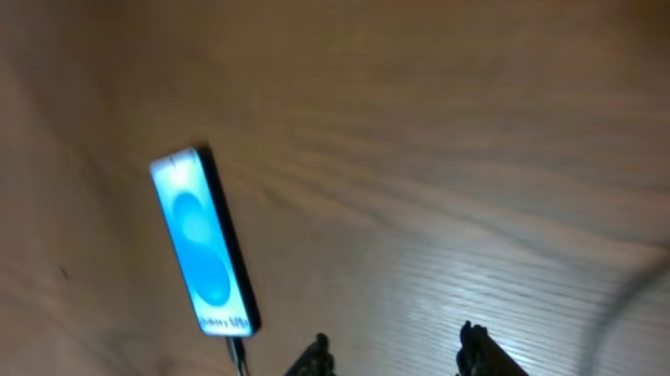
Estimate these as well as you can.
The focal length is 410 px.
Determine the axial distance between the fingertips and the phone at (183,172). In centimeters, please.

24 centimeters

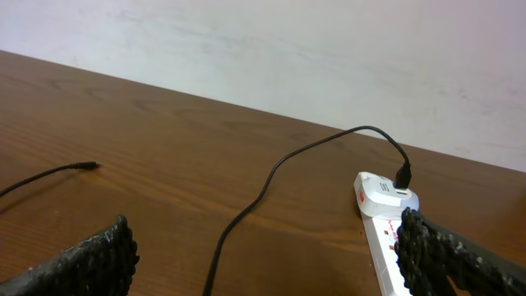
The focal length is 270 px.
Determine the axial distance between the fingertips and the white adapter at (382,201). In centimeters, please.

19 centimeters

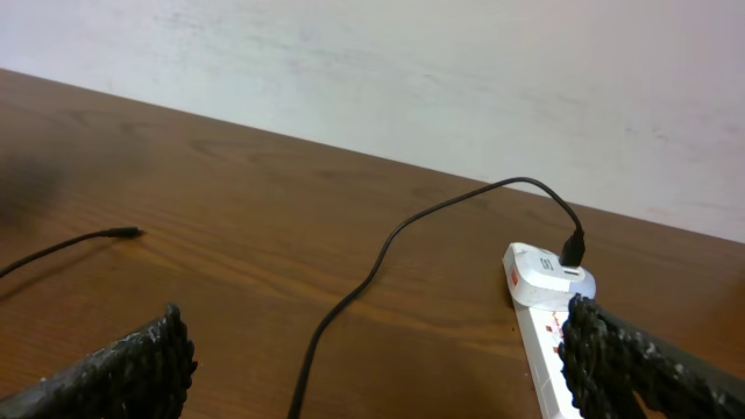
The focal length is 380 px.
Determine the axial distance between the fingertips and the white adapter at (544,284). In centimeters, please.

19 centimeters

